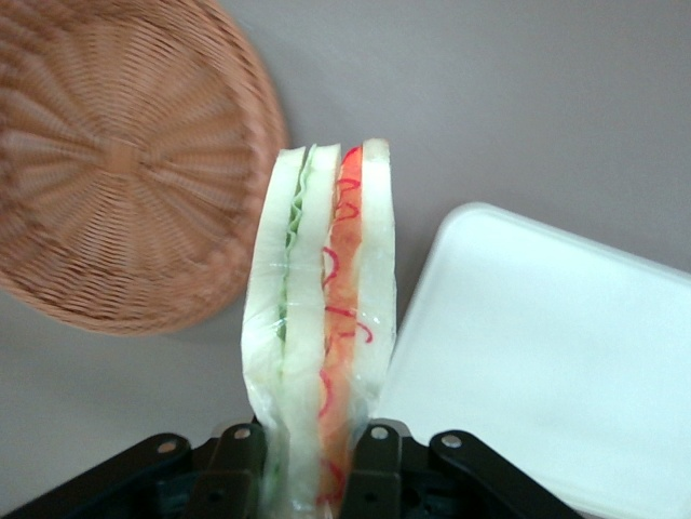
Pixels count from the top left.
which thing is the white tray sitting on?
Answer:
the grey surface
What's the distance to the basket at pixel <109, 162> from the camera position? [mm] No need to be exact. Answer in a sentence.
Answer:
Relative to the camera, the basket at pixel <109, 162> sits at a depth of 364 mm.
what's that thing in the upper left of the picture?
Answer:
it's a round woven wicker basket.
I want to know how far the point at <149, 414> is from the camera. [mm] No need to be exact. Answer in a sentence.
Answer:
The range from the camera to the point at <149, 414> is 443 mm.
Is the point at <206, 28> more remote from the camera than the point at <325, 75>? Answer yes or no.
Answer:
no
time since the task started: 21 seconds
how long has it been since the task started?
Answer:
it's been 21 seconds since the task started.
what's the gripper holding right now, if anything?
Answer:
it's holding a wrapped sandwich.
